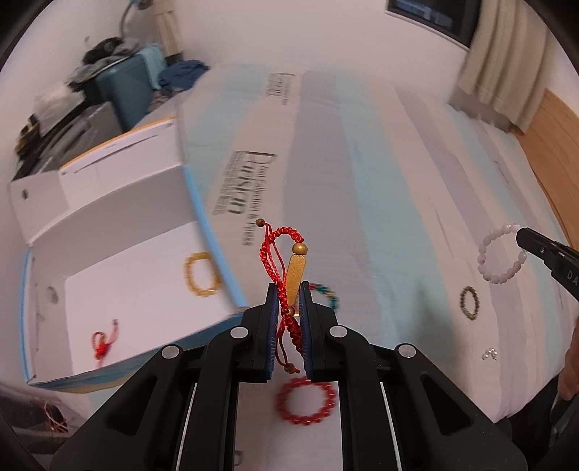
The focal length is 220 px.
Query: Please tell me the depth of pixel (365, 188) as seen from the camera. I need it in mm.
Result: Roughly 453mm from the viewpoint.
Query: Please tell me the depth of pixel (390, 166) as seen from the camera. I need it in mm.
Result: Roughly 512mm from the viewpoint.
Query: Please tell me the depth of pixel (300, 222) as seen from the camera. I need it in mm.
Result: Roughly 385mm from the viewpoint.
Query: Please tell me the depth of pixel (154, 289) as seen from the camera. I need it in mm.
Result: Roughly 293mm from the viewpoint.
Query: Please tell me the depth of pixel (439, 313) as seen from the camera. I need it in mm.
Result: Roughly 295mm from the viewpoint.
Query: Please tell me the depth of pixel (178, 239) as seen from the camera. I need it in mm.
Result: Roughly 349mm from the viewpoint.
